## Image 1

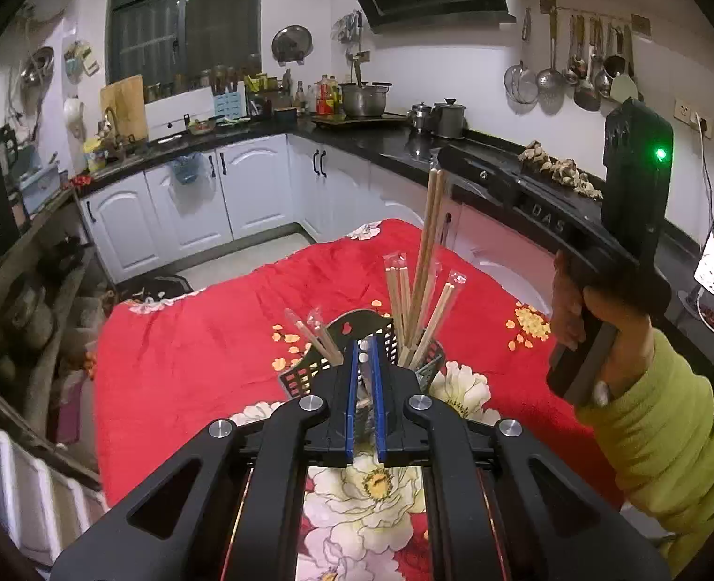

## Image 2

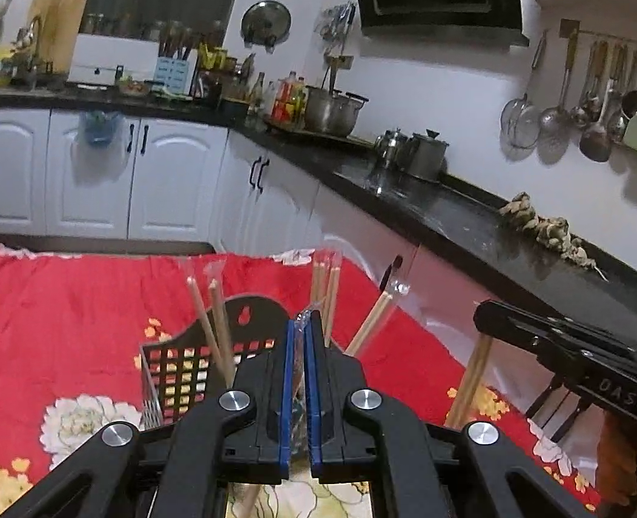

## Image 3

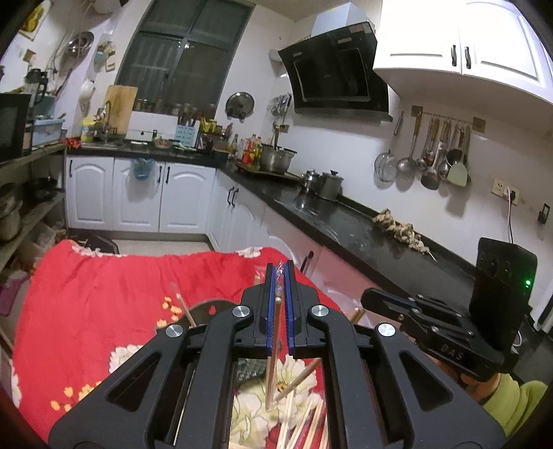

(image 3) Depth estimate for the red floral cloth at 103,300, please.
322 millimeters

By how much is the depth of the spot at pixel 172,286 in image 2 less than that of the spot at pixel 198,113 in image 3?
1285 millimeters

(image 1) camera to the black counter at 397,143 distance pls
903 millimeters

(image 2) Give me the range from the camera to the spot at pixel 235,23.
1821 millimeters

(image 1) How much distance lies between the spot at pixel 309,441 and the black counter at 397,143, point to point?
1009 millimeters

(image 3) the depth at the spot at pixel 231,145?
1954 millimeters

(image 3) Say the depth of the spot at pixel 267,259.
704 millimeters

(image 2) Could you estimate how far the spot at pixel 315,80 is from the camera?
1984 millimeters

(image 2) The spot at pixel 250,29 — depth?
1855 millimeters

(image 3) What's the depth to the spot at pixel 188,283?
487 millimeters

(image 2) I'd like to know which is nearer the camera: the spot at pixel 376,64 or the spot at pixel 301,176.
the spot at pixel 301,176

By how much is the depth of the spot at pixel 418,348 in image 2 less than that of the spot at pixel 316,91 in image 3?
738 millimeters

